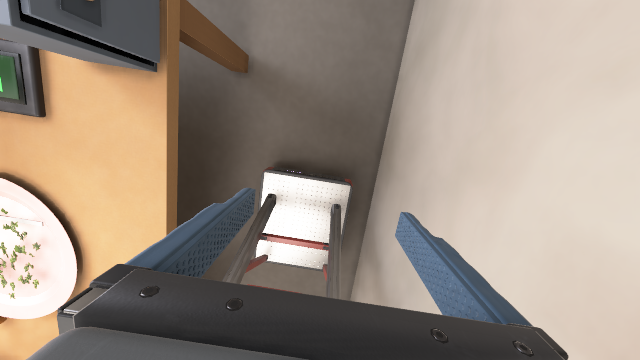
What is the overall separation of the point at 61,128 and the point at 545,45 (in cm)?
131.7

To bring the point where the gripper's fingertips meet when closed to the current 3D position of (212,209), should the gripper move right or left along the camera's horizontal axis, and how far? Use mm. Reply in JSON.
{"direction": "left", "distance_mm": 74}

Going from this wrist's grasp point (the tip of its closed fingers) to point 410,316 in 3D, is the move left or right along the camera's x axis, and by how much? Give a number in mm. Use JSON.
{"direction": "right", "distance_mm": 22}

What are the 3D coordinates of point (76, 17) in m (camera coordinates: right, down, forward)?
(-0.492, -0.328, 0.467)

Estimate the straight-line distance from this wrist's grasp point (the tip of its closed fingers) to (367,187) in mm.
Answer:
1343

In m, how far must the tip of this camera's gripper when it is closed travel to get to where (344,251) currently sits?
1.50

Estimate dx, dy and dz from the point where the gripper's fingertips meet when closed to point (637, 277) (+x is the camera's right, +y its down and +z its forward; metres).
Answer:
(0.335, 0.075, 0.041)

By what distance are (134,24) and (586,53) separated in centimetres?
93.2

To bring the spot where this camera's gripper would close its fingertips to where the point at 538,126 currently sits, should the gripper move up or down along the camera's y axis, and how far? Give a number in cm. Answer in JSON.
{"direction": "up", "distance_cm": 12.1}

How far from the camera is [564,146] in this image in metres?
0.34

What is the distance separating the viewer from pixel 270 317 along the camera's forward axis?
0.06 meters

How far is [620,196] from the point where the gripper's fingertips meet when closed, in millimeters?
355

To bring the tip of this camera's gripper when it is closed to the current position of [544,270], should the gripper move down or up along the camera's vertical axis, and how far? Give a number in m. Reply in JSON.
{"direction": "down", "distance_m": 0.106}

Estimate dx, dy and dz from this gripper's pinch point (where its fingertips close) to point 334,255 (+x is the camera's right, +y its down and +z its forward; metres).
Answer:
(0.057, 0.295, 0.783)

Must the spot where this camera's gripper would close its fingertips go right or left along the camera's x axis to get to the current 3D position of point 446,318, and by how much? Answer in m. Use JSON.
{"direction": "right", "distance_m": 0.034}

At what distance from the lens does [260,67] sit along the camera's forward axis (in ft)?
4.52

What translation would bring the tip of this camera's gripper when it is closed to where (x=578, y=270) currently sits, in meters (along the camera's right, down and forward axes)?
(0.333, 0.089, 0.096)

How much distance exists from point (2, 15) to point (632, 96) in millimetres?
930

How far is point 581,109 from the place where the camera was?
330 mm

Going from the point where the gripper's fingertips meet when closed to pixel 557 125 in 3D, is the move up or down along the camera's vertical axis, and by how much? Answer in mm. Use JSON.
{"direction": "up", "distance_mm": 115}
